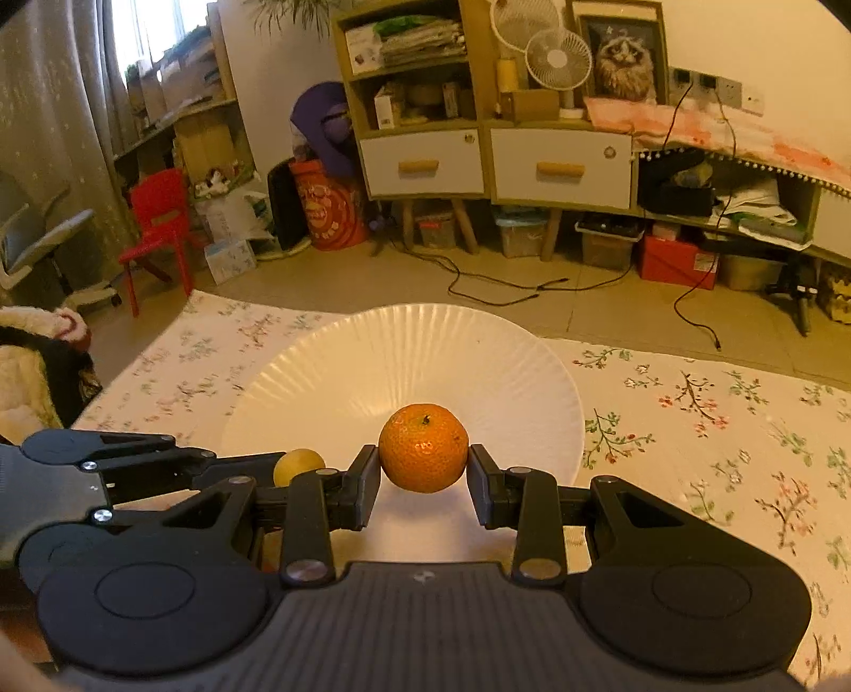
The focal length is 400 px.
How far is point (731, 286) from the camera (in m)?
0.826
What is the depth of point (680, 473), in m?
0.188
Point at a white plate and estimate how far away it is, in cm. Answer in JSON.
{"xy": [332, 390], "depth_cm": 26.5}
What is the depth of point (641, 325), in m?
0.795
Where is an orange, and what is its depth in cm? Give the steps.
Pixel: (424, 443)
Edges: (418, 492), (428, 403)
Size in pixels = √((428 - 418)² + (492 - 403)²) = 90 px
Real size ≈ 3.2 cm
Distance from the camera = focal length · real size / size in pixels = 400 · 3.2 / 90 = 14.2 cm
